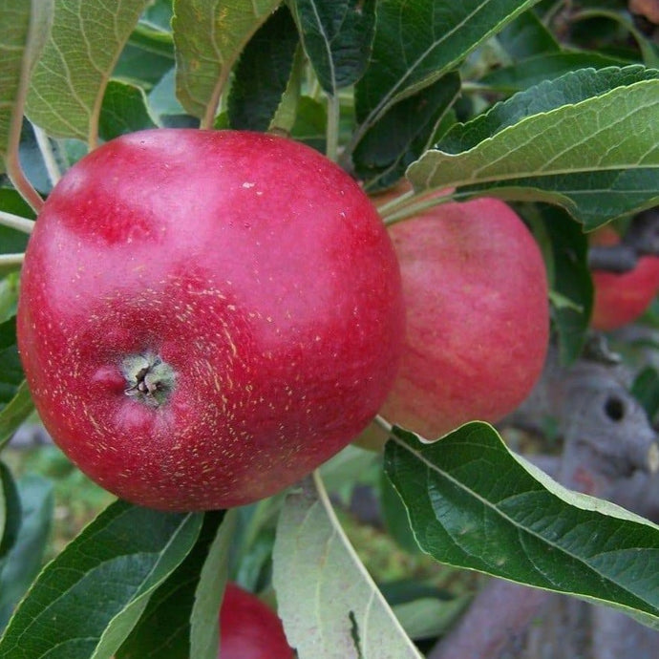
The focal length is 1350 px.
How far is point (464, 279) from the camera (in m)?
0.32
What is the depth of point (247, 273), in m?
0.25
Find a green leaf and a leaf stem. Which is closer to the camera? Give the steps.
Green leaf: at (568, 281), depth: about 41.8 cm
Leaf stem: at (410, 206), depth: about 31.3 cm
Comparison: 31.3 < 41.8
Closer: leaf stem
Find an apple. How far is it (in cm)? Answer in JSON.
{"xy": [206, 315], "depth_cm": 24.9}
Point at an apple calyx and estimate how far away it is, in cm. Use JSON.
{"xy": [148, 378], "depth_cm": 25.3}
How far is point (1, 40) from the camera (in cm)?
24.4
